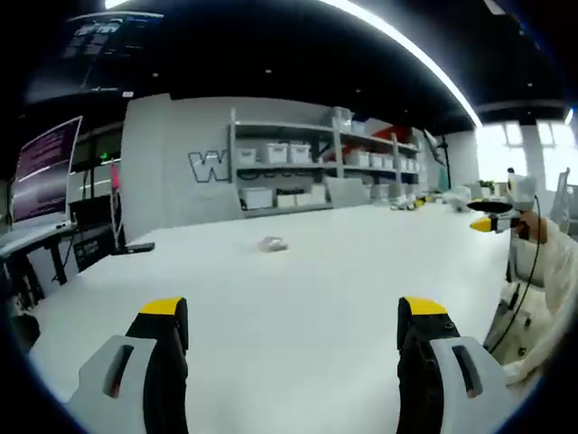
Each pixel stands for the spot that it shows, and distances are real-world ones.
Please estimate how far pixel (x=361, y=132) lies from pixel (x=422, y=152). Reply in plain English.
From pixel (x=361, y=132) to pixel (x=422, y=152) it is 2.45 m.

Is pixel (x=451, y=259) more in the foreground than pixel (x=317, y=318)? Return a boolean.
False

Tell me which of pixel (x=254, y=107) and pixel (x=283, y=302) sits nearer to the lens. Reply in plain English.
Of pixel (x=254, y=107) and pixel (x=283, y=302), the shallower in depth is pixel (x=283, y=302).

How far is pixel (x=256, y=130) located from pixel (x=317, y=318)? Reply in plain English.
The Euclidean distance from pixel (x=256, y=130) to pixel (x=317, y=318) measures 2.60 m.

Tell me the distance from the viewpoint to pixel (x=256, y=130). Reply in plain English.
In camera coordinates, pixel (x=256, y=130) has a depth of 2.40 m.

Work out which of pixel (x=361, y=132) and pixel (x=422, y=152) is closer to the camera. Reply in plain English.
Of pixel (x=361, y=132) and pixel (x=422, y=152), the lower depth value goes to pixel (x=361, y=132).

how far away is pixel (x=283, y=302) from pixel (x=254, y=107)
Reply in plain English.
Pixel (x=254, y=107) and pixel (x=283, y=302) sit about 3.26 m from each other.

